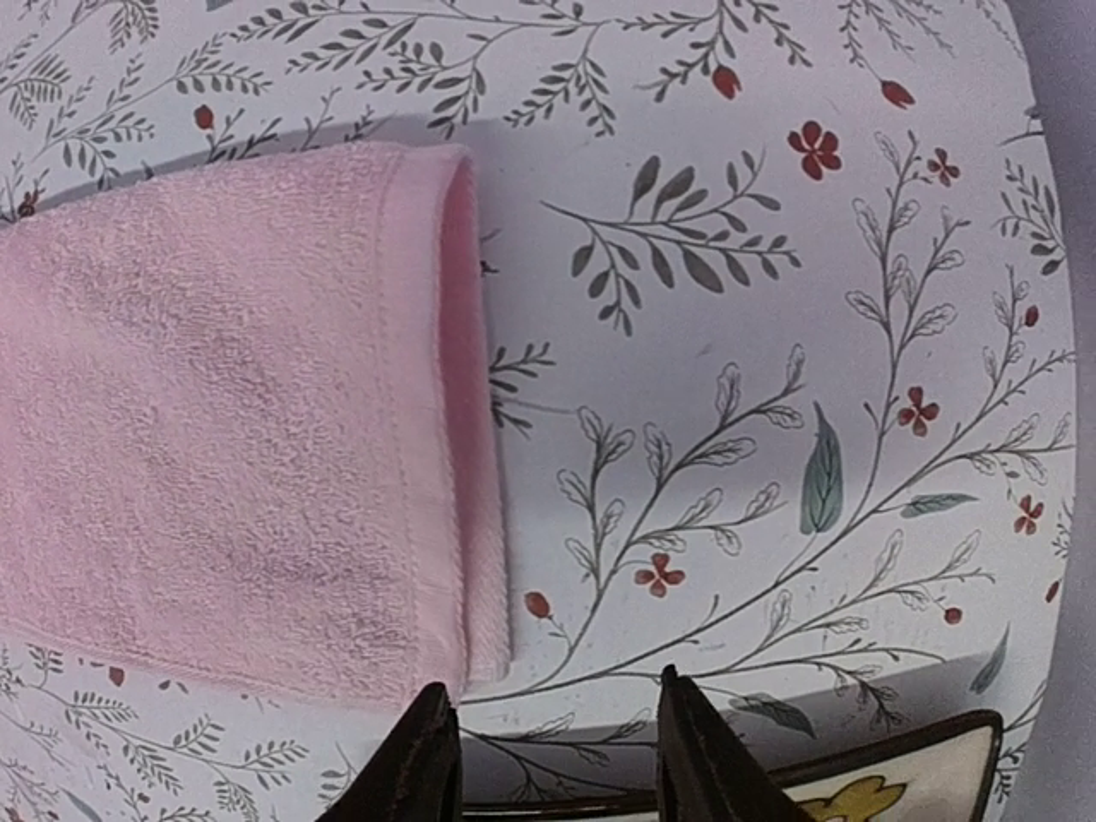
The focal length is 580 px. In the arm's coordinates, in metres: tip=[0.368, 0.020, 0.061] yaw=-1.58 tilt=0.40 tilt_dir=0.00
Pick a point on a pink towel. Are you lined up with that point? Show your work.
Pink towel: pixel (249, 478)
Where the gripper would land: (557, 598)
Gap right in the picture ≈ -0.085 m
Gap up in the picture ≈ 0.032 m
Picture right, in the arm's axes = (cos(yaw), sin(yaw)) = (cos(-1.58), sin(-1.58)) = (-0.009, -1.000)
Picture up, in the arm's axes = (-sin(yaw), cos(yaw)) = (1.000, -0.009)
Move = gap right · picture right + gap up · picture up = -0.085 · (-0.009, -1.000) + 0.032 · (1.000, -0.009) = (0.033, 0.085) m
Goal = tip + move = (0.368, 0.020) + (0.033, 0.085) = (0.401, 0.105) m
Length of the move = √(0.033² + 0.085²) = 0.091 m
Lined up (within 0.02 m)? 0.091 ≥ 0.02, so no
